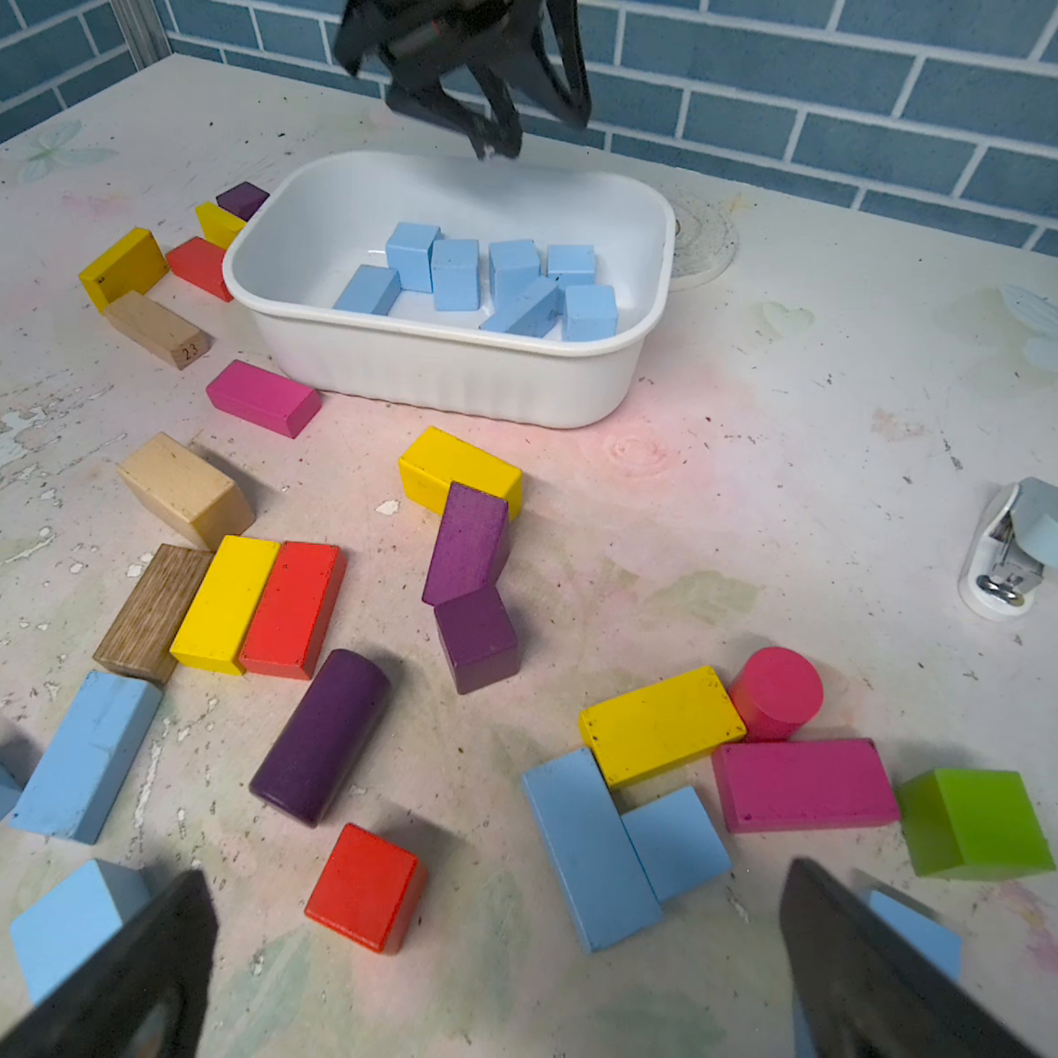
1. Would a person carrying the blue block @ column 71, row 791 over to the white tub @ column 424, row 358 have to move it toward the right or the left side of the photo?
Right
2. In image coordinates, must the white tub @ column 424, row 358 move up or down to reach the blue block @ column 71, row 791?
Down
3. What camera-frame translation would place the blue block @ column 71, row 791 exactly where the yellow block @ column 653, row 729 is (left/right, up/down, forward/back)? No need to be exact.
9 inches to the right, 1 inch up, 0 inches forward
